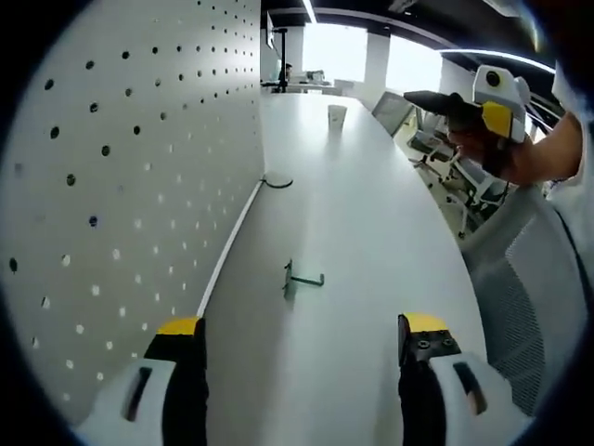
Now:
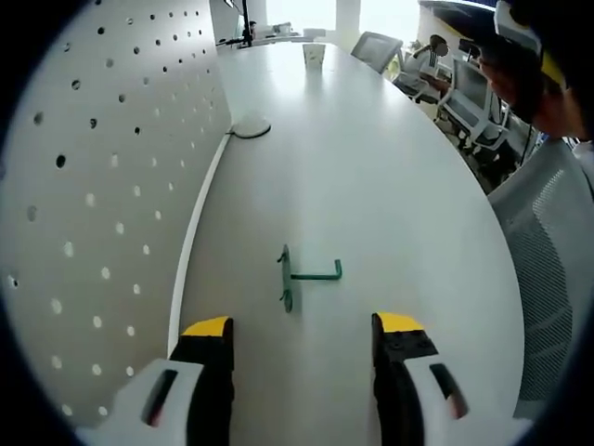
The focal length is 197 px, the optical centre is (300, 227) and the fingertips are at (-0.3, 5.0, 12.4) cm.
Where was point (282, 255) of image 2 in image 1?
[288, 264]
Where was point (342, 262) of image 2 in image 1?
[326, 276]
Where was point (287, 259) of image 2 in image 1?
[290, 267]
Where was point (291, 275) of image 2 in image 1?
[291, 277]
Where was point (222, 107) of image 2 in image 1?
[259, 150]
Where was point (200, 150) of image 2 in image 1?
[236, 187]
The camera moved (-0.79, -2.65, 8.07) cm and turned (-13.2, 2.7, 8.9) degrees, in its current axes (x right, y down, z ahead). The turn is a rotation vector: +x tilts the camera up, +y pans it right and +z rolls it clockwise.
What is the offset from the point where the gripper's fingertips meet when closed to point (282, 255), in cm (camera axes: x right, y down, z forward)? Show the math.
In image 1: (288, 264)
Lens distortion: small
Without the rotation = (288, 264) rotated by (13.2, -2.7, -8.9) degrees = (281, 221)
Parallax in y = 221 - 255 = -34 px
Pixels from centre = 221 - 227 = -6 px
Depth = (focal length * move down - pixels from centre * move ahead) / parallax = (197 * (-2.65) - (-6) * 8.07) / (-34) = (-522.05 - (-48.42)) / (-34) = -473.63 / (-34) = 13.9 cm
Right of the camera = (x - centre x) * depth / focal length = (282 - 300) * 13.9 / 197 = -1.3 cm
Down from the camera = (y - centre y) * depth / focal length = (255 - 227) * 13.9 / 197 = 2.0 cm
From the fingertips = (right, down, depth) - fingertips = (-1.3, 2.0, 13.9) - (-0.3, 5.0, 12.4) = (-1.0, -3.0, 1.5) cm
Between the fingers? no
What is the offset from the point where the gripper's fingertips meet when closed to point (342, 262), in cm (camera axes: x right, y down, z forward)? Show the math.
In image 1: (326, 276)
Lens distortion: small
Without the rotation = (326, 276) rotated by (13.2, -2.7, -8.9) degrees = (320, 226)
Parallax in y = 226 - 262 = -36 px
Pixels from centre = 226 - 227 = -1 px
Depth = (focal length * move down - pixels from centre * move ahead) / parallax = (197 * (-2.65) - (-1) * 8.07) / (-36) = (-522.05 - (-8.07)) / (-36) = -513.98 / (-36) = 14.3 cm
Right of the camera ≈ 3.2 cm
Down from the camera ≈ 2.6 cm
From the fingertips = (right, down, depth) - fingertips = (3.2, 2.6, 14.3) - (-0.3, 5.0, 12.4) = (3.5, -2.4, 1.9) cm
Between the fingers? no
